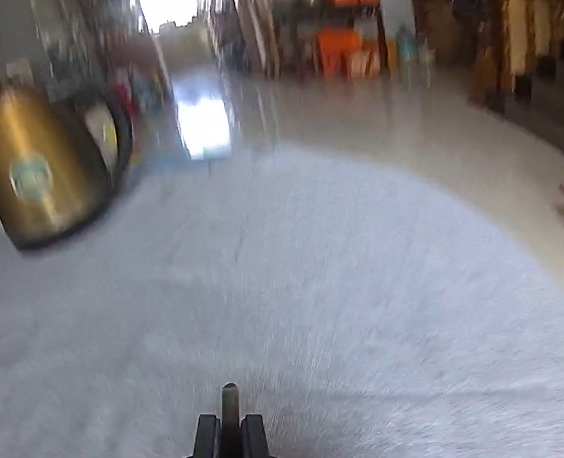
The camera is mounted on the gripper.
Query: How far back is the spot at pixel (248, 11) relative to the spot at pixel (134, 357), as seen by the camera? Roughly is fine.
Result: The gap is 3.7m.
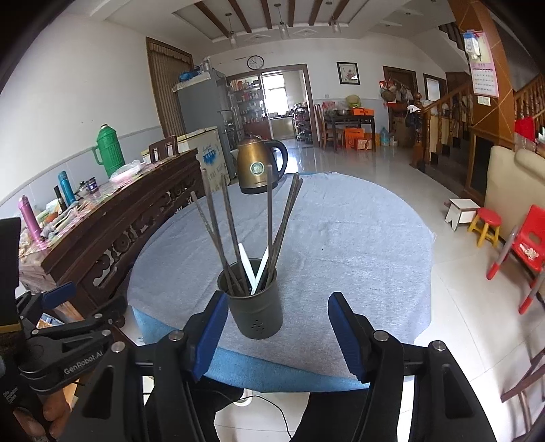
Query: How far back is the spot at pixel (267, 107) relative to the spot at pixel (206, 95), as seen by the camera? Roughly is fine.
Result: The gap is 1.7m.
